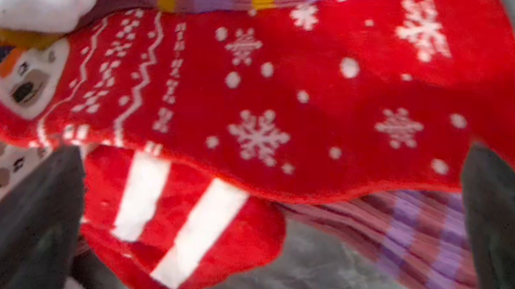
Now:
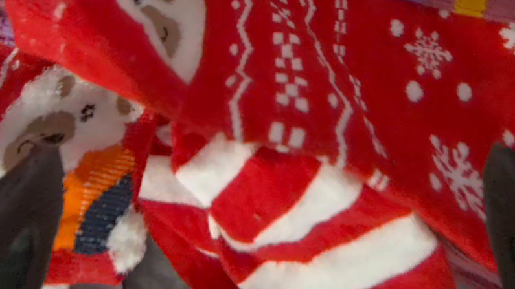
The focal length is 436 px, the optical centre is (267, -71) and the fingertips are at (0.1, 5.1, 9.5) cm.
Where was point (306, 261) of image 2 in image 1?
[176, 236]
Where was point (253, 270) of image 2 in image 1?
[160, 260]
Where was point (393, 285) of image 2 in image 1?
[228, 236]
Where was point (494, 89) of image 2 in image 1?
[290, 61]
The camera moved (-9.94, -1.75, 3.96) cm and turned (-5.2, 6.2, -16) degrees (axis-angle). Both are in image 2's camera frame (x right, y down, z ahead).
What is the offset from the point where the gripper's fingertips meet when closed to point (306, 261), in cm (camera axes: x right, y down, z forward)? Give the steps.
Same point in image 1: (176, 236)
Lens distortion: small
Corrected for the turn = (176, 236) rotated by (5.2, -6.2, 16) degrees = (57, 149)
Parallax in x = 57 − 306 = -249 px
Pixels from centre = 57 − 267 = -210 px
Depth = (focal length × move right − pixels from centre × move ahead) / parallax = (436 × (-9.94) − (-210) × 3.96) / (-249) = (-4333.84 − (-831.6)) / (-249) = -3502.24 / (-249) = 14.1 cm
Right of the camera ≈ 1.2 cm
Down from the camera ≈ 10.1 cm
From the fingertips = (right, down, depth) − fingertips = (1.2, 10.1, 14.1) − (0.1, 5.1, 9.5) = (1.1, 5.0, 4.6) cm
Would the fingertips close on that exact spot? no
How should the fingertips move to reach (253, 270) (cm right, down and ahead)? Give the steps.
Same point in image 1: (160, 260)
Lens distortion: small
Corrected for the turn = (160, 260) rotated by (5.2, -6.2, 16) degrees = (35, 167)
Parallax in x = 35 − 253 = -218 px
Pixels from centre = 35 − 267 = -232 px
Depth = (focal length × move right − pixels from centre × move ahead) / parallax = (436 × (-9.94) − (-232) × 3.96) / (-218) = (-4333.84 − (-918.72)) / (-218) = -3415.12 / (-218) = 15.7 cm
Right of the camera ≈ -0.5 cm
Down from the camera ≈ 11.5 cm
From the fingertips = (right, down, depth) − fingertips = (-0.5, 11.5, 15.7) − (0.1, 5.1, 9.5) = (-0.6, 6.4, 6.2) cm
Would the fingertips close on that exact spot? no
